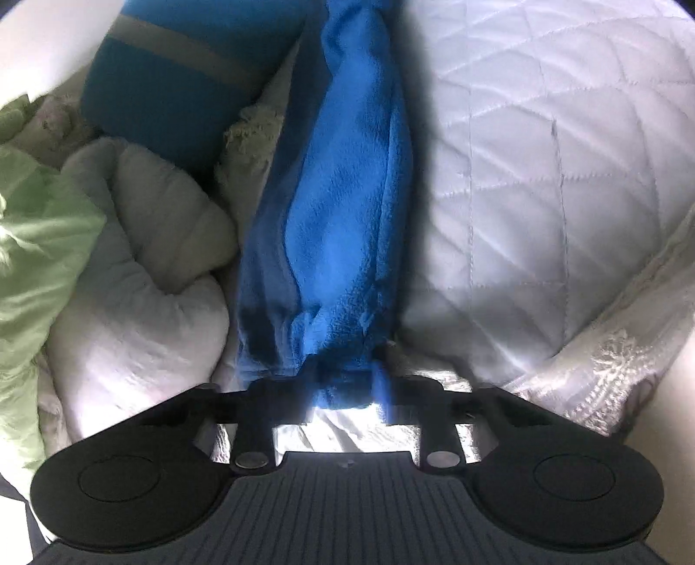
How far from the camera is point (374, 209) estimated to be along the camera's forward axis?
0.492ft

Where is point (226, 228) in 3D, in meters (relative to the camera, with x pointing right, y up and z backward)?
(-0.144, 0.072, -0.365)

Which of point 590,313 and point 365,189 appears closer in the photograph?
point 590,313

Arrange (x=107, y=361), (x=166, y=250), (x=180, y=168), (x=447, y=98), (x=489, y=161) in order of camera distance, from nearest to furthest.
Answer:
(x=489, y=161) < (x=447, y=98) < (x=107, y=361) < (x=166, y=250) < (x=180, y=168)

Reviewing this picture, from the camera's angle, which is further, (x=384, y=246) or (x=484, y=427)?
(x=384, y=246)

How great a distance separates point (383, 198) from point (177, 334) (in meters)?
0.22

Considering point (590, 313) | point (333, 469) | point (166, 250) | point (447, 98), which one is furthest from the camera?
point (166, 250)

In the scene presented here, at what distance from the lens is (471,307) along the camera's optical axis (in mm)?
135

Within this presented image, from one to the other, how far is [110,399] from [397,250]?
271 mm

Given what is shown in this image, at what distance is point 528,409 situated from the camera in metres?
0.07

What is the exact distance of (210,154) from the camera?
422 mm

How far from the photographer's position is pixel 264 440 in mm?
67

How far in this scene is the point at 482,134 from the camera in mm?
140

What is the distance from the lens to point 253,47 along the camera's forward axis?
354 millimetres

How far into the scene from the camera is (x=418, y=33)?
19.4 cm

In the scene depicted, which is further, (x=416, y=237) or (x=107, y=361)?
(x=107, y=361)

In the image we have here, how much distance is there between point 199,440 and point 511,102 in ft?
0.61

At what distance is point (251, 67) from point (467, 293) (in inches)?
17.49

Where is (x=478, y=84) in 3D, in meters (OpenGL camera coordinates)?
(0.075, 0.117, -0.147)

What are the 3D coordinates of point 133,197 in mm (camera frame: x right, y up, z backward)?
(-264, 112, -323)

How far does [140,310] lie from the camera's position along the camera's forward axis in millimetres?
240

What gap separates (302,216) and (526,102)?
13.6 centimetres

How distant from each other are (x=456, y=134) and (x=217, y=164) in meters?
0.39
